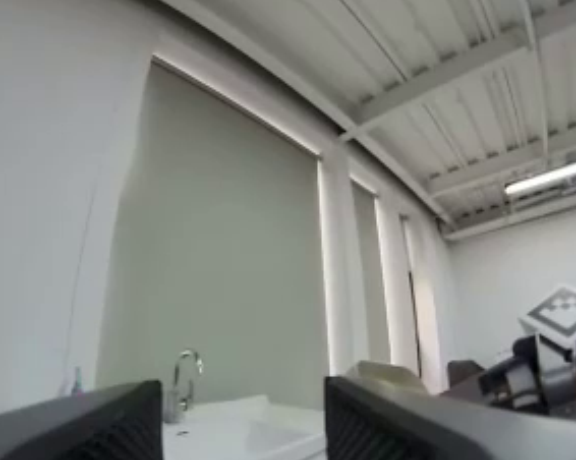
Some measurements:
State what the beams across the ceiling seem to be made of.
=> Painted metal, probably steel.
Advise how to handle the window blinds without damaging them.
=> Raise or lower them slowly and evenly, without tugging or creasing the material.
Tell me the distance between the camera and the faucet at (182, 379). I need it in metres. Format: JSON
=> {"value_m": 0.97}
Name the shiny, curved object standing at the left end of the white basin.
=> It is a faucet with a curved spout.
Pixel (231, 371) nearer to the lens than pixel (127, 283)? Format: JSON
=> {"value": false}
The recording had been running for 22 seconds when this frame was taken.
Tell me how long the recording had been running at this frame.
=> 22 seconds
